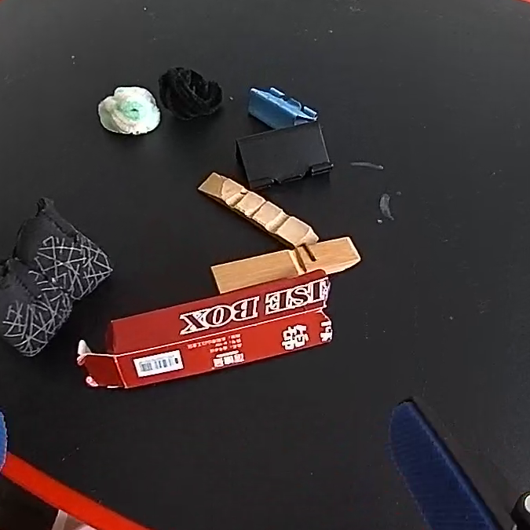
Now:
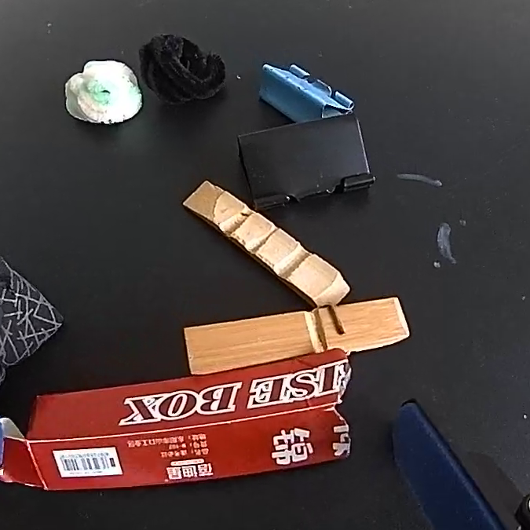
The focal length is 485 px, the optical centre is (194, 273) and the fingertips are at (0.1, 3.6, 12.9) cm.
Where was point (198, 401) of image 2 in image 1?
[232, 312]
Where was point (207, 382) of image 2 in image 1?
[236, 298]
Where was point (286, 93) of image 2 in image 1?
[268, 108]
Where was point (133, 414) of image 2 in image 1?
[188, 326]
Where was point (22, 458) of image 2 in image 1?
[107, 367]
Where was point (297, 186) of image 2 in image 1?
[278, 173]
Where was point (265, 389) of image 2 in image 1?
[275, 300]
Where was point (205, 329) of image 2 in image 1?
[225, 266]
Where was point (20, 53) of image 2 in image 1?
[50, 78]
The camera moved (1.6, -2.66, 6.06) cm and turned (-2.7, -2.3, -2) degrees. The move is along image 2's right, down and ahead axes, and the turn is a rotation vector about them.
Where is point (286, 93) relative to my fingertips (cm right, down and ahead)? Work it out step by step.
Match in image 1: (268, 108)
Lens distortion: too large to triangulate
Estimated depth: about 16.7 cm
Right of the camera: about 3.4 cm
Down from the camera: about -6.6 cm
Offset = (right, down, depth) - fingertips = (3.4, -6.6, 16.7) - (0.1, 3.6, 12.9) = (3.3, -10.2, 3.8) cm
Between the fingers? no
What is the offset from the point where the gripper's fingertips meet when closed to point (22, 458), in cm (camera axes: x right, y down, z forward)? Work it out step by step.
Match in image 1: (107, 367)
Lens distortion: too large to triangulate
Estimated depth: about 11.2 cm
Right of the camera: about -4.4 cm
Down from the camera: about 4.7 cm
Offset = (right, down, depth) - fingertips = (-4.4, 4.7, 11.2) - (0.1, 3.6, 12.9) = (-4.5, 1.1, -1.7) cm
Between the fingers? maybe
